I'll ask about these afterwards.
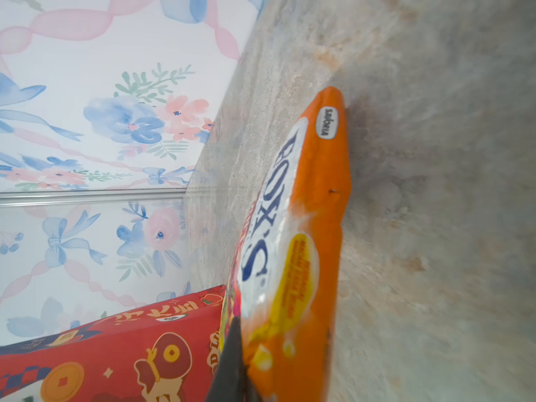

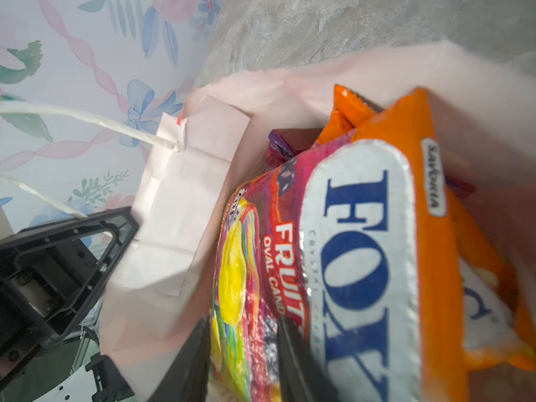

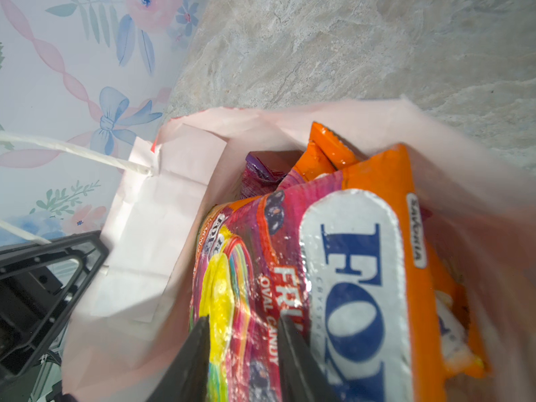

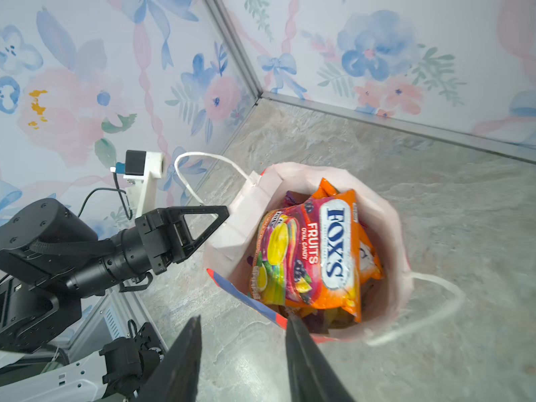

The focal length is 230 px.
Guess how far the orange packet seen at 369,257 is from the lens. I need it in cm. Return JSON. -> {"estimate_cm": 28.2}
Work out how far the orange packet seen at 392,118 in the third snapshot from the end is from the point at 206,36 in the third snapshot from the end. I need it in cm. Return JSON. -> {"estimate_cm": 62.0}
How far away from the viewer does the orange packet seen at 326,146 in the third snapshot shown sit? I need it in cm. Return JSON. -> {"estimate_cm": 10.8}
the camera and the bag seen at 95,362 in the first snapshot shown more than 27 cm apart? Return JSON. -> {"estimate": false}
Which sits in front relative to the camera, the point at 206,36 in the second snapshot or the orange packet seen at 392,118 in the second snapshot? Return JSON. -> {"estimate": "orange packet seen at 392,118 in the second snapshot"}
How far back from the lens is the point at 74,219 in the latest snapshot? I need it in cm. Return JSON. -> {"estimate_cm": 21.8}
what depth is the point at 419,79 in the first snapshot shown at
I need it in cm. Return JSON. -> {"estimate_cm": 10.6}
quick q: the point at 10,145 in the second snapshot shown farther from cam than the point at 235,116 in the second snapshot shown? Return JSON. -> {"estimate": true}
